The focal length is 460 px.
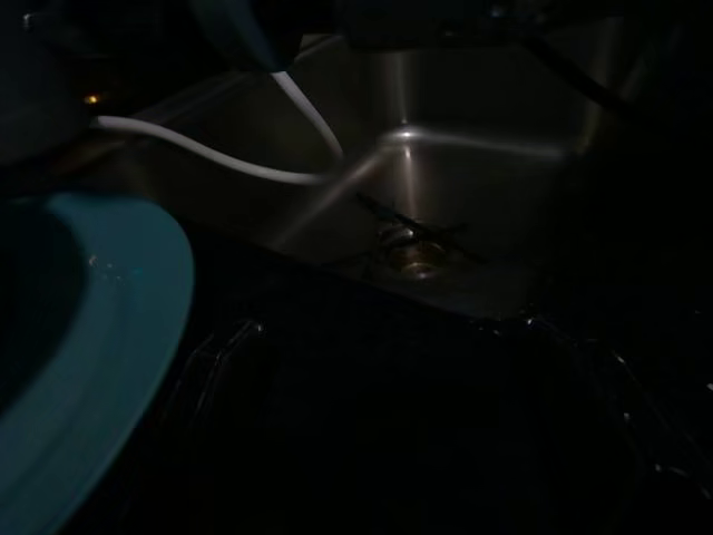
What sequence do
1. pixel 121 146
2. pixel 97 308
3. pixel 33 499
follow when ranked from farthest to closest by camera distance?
pixel 121 146, pixel 97 308, pixel 33 499

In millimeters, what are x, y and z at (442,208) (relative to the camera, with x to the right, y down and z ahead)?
(97, -63, 526)

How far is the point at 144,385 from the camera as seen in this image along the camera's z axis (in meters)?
0.12

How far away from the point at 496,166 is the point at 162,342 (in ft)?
1.66

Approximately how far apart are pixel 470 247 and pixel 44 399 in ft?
1.33

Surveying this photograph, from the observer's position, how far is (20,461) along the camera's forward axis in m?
0.12

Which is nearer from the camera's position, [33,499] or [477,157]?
[33,499]

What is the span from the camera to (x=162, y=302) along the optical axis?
141mm

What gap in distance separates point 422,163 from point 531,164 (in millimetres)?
134

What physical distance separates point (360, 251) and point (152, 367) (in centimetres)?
38.0

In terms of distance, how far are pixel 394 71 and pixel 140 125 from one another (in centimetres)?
34.0

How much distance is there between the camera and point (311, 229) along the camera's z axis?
1.729 ft

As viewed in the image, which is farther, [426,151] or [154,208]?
[426,151]

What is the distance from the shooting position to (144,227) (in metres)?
0.17

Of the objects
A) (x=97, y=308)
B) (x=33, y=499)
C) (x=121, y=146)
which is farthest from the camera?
(x=121, y=146)

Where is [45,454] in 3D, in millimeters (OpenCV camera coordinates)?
(-83, 51, 120)

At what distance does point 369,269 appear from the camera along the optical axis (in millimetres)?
475

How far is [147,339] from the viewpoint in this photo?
131 millimetres

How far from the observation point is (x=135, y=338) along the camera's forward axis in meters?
0.13

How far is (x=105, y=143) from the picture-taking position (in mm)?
359

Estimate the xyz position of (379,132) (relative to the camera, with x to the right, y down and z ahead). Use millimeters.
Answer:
(27, -176, 608)

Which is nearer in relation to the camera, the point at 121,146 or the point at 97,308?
the point at 97,308

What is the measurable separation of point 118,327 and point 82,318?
0.02 m
